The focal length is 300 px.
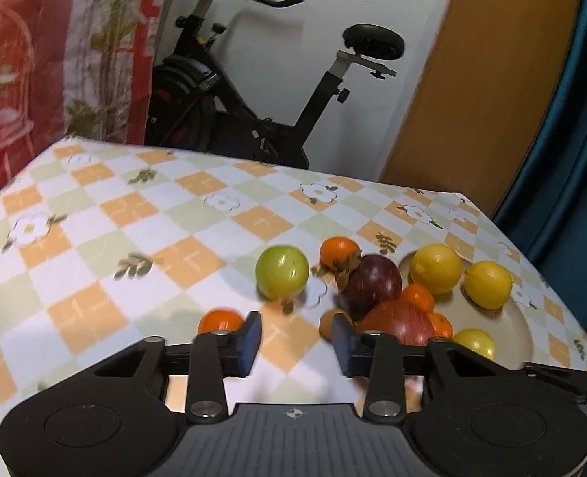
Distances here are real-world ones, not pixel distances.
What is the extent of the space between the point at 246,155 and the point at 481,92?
0.836m

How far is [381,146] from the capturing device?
1256 millimetres

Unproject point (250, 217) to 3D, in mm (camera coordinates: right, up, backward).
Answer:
(-51, 25, -359)

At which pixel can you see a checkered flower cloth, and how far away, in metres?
(118, 216), 0.295 metres

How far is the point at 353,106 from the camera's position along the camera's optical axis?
1194 millimetres

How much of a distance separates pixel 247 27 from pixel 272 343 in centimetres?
135.9

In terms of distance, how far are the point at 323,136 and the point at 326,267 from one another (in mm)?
1087

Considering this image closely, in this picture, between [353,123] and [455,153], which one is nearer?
[455,153]

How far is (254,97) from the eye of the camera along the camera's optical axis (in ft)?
4.151

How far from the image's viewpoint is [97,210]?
293 millimetres

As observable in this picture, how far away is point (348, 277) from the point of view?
0.819ft

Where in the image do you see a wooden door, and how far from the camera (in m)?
(484, 74), 0.508 m

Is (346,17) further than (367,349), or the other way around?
(346,17)

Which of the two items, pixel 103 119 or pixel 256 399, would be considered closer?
pixel 256 399

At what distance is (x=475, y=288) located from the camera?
1.019 feet

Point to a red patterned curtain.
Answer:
(37,54)

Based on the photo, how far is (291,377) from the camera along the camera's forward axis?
0.681 ft

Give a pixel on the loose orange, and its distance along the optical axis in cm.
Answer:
[220,321], 19.3 cm

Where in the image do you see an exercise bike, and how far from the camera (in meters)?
(230, 98), 1.015 meters

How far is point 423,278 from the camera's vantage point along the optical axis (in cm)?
29.7

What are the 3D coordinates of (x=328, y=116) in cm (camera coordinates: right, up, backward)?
(14.9, 52.9, -124.2)

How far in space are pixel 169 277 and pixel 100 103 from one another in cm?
85.3
